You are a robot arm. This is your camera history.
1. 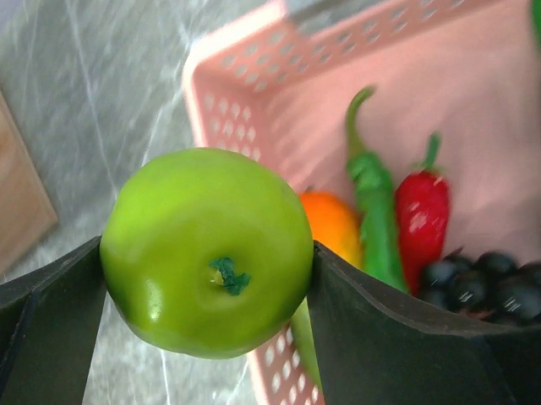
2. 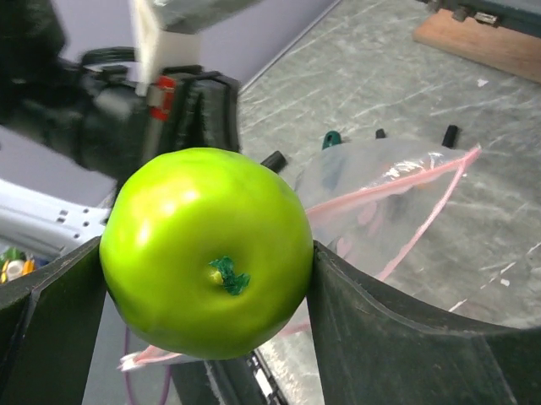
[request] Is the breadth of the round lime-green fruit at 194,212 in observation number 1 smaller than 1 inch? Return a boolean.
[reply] false
